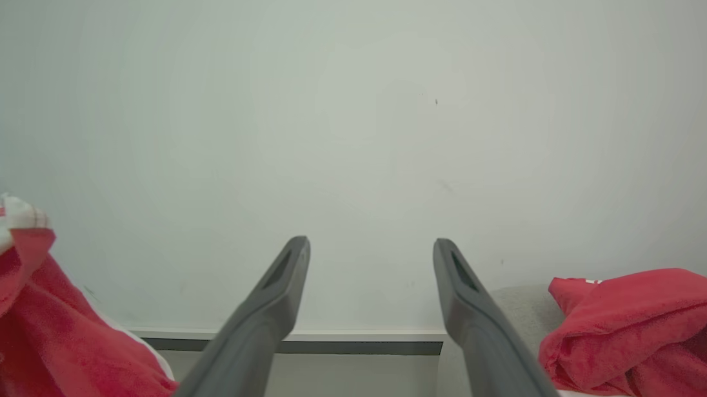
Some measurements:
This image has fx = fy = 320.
The range from the camera to the spot at pixel (402, 312) is twenty-nine inches.
Of the spot at pixel (521, 11) and the spot at pixel (225, 50), nearest the camera position is the spot at pixel (521, 11).
From the viewpoint of this photo, the spot at pixel (682, 38) is twenty inches away.
The depth of the spot at pixel (344, 287) is twenty-nine inches.
